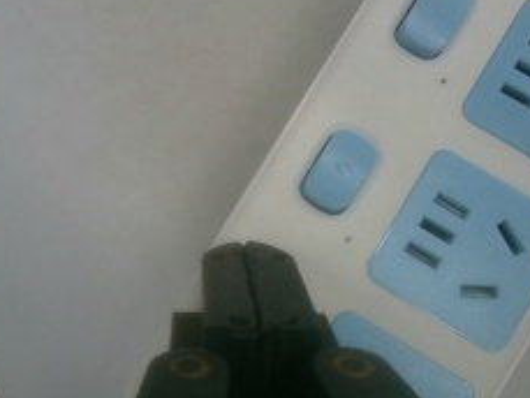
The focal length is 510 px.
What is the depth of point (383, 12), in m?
0.114
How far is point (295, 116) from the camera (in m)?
0.113
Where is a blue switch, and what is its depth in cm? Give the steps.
Position in the image: (443, 3)
Edges: (412, 2), (457, 32)
Size in the image = √((457 - 412)² + (32 - 2)²) = 54 px
Physical size ≈ 1.2 cm
Distance = focal length × physical size / size in the image = 510 × 1.2 / 54 = 11.3 cm
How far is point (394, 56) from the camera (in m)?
0.113
